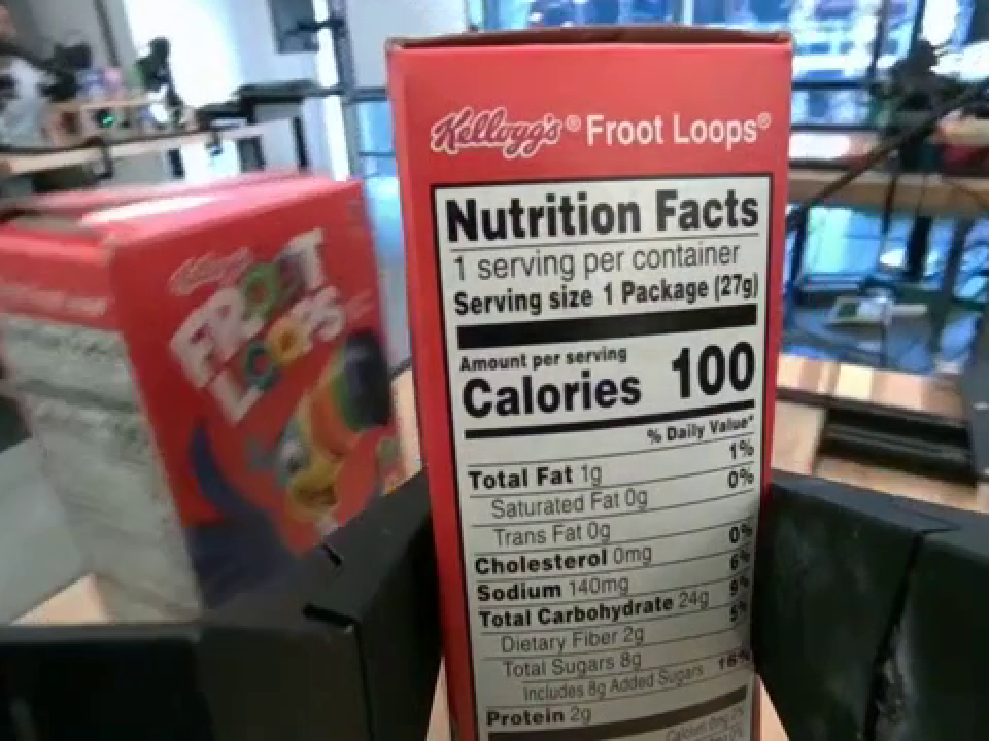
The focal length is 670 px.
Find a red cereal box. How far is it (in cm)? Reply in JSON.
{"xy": [604, 412], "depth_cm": 7.8}
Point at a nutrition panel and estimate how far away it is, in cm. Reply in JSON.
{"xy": [479, 616], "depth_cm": 8.2}
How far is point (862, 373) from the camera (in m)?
0.664
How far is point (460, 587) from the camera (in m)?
0.081
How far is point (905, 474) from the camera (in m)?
0.503
